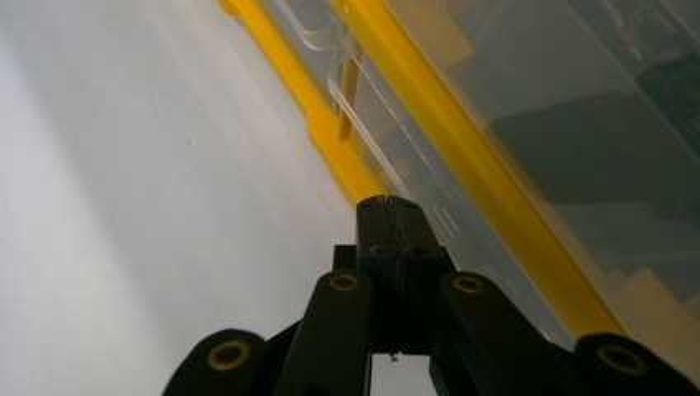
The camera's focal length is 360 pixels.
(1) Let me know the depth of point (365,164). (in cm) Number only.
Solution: 18.1
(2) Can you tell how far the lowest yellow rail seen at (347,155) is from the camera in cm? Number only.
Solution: 18.3
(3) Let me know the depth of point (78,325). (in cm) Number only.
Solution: 17.6
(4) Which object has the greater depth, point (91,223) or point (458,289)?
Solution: point (91,223)
